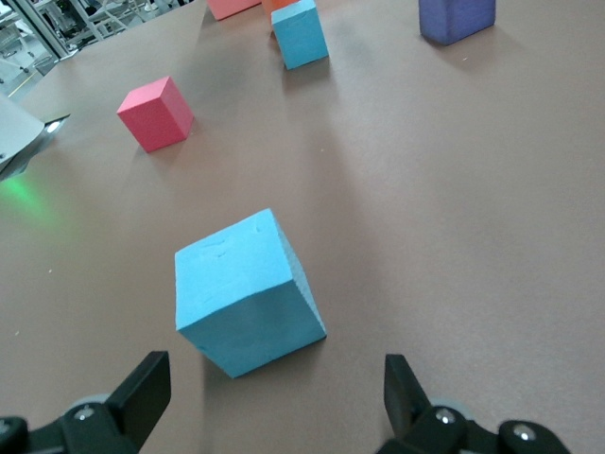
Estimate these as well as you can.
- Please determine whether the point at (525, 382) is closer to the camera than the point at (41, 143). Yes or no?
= yes
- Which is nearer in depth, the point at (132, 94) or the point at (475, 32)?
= point at (475, 32)
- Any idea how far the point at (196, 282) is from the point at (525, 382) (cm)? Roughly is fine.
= 17
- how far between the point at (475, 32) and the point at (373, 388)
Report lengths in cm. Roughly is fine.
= 40
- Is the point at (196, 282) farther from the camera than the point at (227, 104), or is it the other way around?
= point at (227, 104)
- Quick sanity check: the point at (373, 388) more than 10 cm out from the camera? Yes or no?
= yes
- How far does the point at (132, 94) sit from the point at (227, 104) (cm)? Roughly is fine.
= 12
